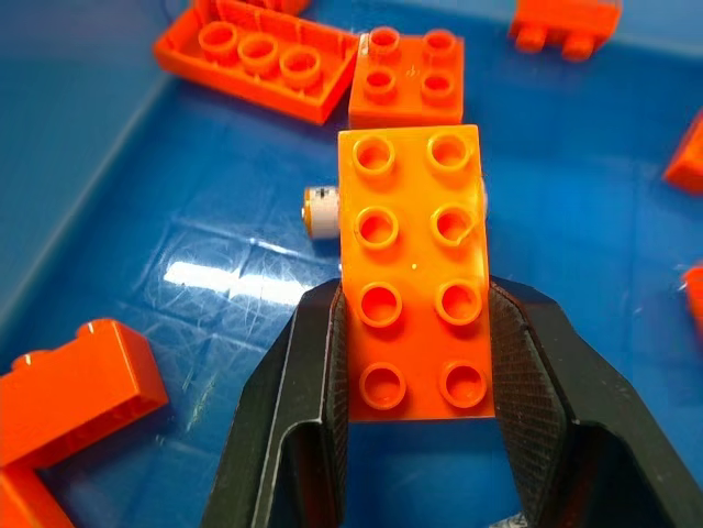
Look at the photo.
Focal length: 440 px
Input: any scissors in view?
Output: No, there are no scissors in view.
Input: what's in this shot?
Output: A dark two-jaw gripper is around an orange toy brick over a blue surface, with more orange bricks scattered about and a small white cylinder with a coppery end partly hidden behind the brick.
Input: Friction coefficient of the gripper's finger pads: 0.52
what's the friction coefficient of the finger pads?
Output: The finger pads' friction coefficient is 0.52.
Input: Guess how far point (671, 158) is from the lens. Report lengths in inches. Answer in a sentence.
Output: It's about 5.3 inches away.
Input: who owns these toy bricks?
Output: Can't tell from a photo.
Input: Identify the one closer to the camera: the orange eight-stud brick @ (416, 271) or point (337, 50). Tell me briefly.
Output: the orange eight-stud brick @ (416, 271)
